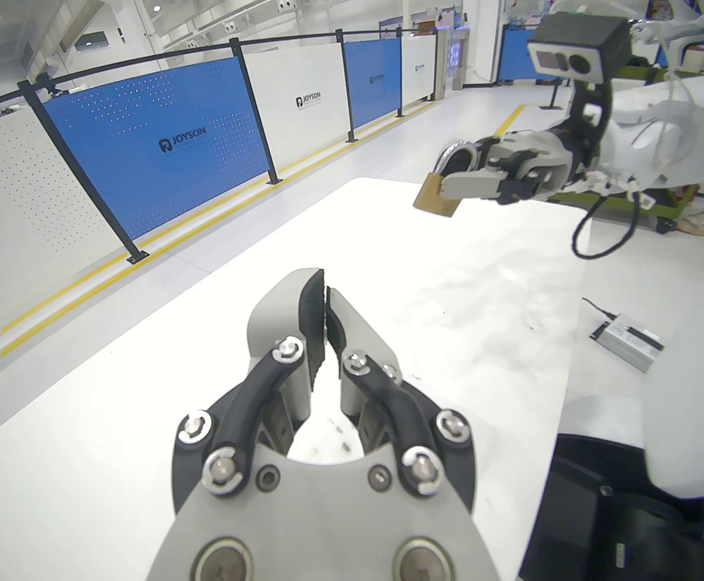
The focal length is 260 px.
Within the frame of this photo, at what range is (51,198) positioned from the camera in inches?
55.80

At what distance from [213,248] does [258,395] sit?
1959mm

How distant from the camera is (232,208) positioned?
7.371 ft

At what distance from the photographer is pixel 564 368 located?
297 millimetres

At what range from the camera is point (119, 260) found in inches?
72.88

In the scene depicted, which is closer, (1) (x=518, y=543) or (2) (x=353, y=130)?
(1) (x=518, y=543)

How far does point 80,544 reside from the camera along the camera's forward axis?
0.740 feet

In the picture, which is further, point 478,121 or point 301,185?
point 478,121

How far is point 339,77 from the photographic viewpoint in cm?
291.5

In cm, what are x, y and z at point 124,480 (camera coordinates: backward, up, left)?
(-27.1, -20.7, 23.2)

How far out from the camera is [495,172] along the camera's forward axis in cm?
22.7

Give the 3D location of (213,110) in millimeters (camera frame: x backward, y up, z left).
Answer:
(-1988, 1433, 935)

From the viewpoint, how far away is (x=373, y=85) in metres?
3.410

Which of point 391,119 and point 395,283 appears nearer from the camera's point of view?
point 395,283

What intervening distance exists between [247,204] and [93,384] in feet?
7.024

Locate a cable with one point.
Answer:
(605,312)

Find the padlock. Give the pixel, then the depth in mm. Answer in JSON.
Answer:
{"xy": [434, 198], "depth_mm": 243}

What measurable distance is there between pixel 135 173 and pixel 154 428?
206.0 centimetres

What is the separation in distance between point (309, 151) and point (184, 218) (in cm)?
157.8
